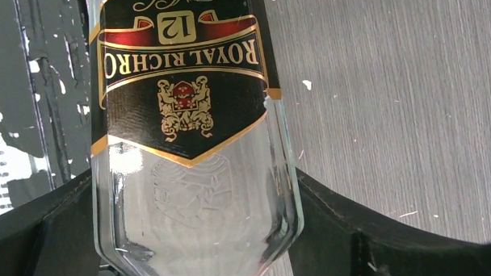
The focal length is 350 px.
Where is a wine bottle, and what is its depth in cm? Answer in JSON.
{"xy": [199, 220], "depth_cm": 10.3}
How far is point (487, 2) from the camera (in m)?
0.30
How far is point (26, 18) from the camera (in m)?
0.33
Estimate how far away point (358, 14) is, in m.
0.31
